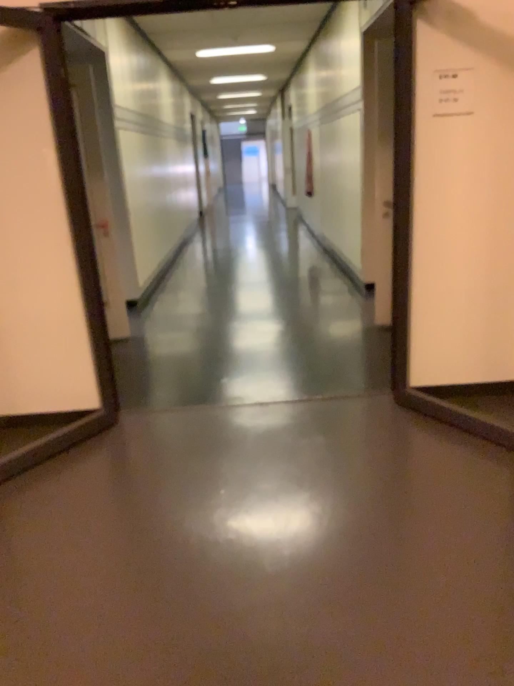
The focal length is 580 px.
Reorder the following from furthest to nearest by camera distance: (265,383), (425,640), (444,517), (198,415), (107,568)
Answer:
(265,383) → (198,415) → (444,517) → (107,568) → (425,640)

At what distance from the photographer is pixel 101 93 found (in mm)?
4551

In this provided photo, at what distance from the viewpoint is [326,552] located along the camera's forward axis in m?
2.19

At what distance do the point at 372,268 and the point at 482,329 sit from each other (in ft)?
4.93

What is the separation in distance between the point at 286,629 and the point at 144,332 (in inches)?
136

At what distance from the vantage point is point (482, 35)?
9.29 feet

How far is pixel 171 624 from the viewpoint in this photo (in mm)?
1906

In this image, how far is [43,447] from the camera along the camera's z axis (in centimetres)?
301

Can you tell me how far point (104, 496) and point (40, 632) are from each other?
793 millimetres

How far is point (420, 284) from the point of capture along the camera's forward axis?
321 centimetres

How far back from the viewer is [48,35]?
2799mm

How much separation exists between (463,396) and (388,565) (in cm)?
148

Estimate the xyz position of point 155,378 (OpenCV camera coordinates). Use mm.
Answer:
(-701, 295, 4023)

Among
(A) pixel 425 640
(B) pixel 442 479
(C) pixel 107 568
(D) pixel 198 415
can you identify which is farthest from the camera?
(D) pixel 198 415

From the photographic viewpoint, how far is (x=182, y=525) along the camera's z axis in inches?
95.0

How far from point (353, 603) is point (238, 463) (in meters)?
1.06

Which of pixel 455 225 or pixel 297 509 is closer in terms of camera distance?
pixel 297 509

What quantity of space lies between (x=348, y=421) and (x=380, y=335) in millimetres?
1455

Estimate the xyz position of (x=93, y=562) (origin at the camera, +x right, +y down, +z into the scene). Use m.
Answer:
(-0.62, 0.87, 2.22)

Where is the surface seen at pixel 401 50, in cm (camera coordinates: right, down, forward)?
(71, -138, 281)

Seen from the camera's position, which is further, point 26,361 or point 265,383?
point 265,383

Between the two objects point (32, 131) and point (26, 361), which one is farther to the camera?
point (26, 361)

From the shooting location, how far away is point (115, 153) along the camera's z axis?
493cm
